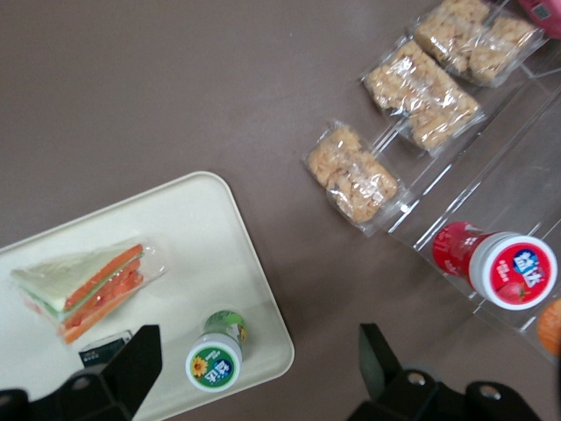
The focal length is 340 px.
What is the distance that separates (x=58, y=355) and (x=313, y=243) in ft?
1.125

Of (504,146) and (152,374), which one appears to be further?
(504,146)

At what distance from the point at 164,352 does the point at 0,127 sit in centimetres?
32.6

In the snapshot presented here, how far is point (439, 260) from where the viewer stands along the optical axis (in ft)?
1.003

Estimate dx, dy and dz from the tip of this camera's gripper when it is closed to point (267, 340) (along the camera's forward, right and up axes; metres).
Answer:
(0.259, -0.011, -0.106)

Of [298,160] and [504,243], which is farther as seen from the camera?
[298,160]

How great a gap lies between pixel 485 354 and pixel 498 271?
0.256m

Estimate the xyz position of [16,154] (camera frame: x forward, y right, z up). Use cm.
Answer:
(38.9, -31.2, 6.5)

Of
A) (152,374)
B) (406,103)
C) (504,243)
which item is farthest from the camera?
(406,103)

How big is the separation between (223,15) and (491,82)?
0.969 feet

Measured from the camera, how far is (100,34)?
0.377 meters

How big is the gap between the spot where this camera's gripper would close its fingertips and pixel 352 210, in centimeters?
21.8

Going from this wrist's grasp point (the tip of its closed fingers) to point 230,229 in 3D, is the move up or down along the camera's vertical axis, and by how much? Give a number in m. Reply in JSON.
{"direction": "up", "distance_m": 0.032}

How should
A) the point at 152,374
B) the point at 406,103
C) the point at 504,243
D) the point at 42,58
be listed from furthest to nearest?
the point at 42,58, the point at 406,103, the point at 504,243, the point at 152,374

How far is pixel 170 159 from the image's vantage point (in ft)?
1.288

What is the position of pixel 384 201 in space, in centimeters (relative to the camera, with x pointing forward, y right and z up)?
(34.4, 10.2, 1.0)

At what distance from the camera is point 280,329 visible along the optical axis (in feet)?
1.353

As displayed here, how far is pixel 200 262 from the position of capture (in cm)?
40.3

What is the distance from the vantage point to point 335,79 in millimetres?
385

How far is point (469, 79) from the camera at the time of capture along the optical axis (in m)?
0.352

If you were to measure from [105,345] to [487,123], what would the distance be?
515 mm

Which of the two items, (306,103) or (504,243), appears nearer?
(504,243)

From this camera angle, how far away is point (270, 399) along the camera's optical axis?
1.396 feet

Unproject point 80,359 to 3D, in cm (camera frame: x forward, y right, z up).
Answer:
(41.3, -25.2, -18.3)

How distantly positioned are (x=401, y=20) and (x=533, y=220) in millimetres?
284

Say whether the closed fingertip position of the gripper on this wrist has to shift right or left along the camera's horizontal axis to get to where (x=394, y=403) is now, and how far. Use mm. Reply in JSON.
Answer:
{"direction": "right", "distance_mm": 37}

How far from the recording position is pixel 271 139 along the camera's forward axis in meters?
0.392
